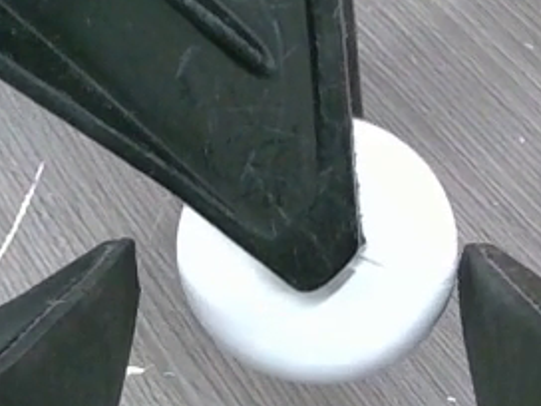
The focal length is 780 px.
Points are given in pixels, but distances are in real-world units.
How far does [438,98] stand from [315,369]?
0.234 meters

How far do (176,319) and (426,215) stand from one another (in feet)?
0.599

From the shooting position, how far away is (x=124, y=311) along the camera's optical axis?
5.85 inches

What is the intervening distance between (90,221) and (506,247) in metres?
0.166

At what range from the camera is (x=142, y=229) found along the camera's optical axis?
0.313 m

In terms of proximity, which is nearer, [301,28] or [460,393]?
[301,28]

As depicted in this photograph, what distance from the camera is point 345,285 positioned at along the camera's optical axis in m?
0.127

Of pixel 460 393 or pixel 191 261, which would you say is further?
pixel 460 393

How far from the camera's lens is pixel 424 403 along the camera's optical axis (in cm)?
28.2

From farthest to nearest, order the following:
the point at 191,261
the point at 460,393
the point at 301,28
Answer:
the point at 460,393, the point at 191,261, the point at 301,28

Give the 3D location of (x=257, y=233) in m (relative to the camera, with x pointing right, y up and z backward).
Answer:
(-0.002, -0.005, -0.119)

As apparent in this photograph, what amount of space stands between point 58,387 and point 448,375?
0.670ft

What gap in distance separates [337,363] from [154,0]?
0.217ft

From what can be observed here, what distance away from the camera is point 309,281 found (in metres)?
0.123

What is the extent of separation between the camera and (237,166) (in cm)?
11.6

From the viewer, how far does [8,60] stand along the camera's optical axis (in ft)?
0.346

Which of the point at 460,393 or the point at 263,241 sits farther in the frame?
the point at 460,393

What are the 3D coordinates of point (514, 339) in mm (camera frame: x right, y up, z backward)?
(36, -20, -113)

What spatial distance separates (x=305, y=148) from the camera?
11.4 cm

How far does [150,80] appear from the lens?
11.2cm

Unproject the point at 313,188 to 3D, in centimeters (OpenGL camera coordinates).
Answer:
(0.6, 0.2, -11.6)

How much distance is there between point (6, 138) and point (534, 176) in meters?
0.223

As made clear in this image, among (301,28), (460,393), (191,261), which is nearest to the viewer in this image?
(301,28)
